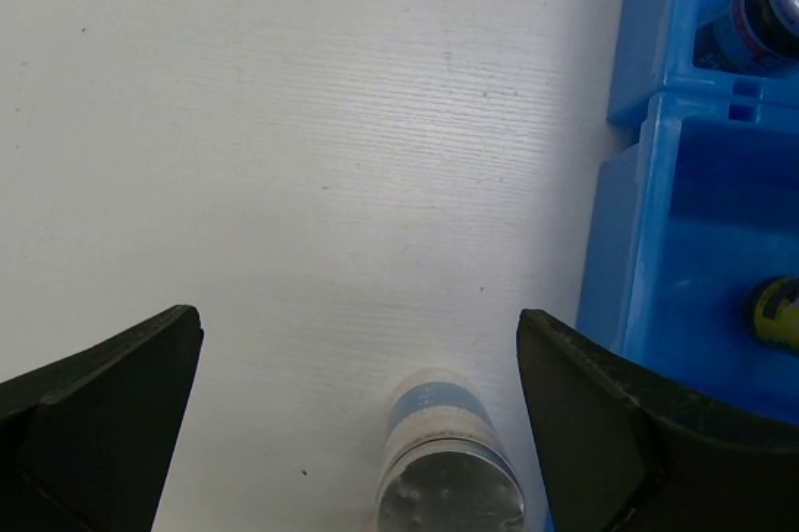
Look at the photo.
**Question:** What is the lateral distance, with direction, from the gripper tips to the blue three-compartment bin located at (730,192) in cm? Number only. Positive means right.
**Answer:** 22.0

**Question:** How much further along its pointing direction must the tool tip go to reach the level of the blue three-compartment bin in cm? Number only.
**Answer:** 17.0

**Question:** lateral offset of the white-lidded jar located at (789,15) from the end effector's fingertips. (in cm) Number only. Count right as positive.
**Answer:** 19.3

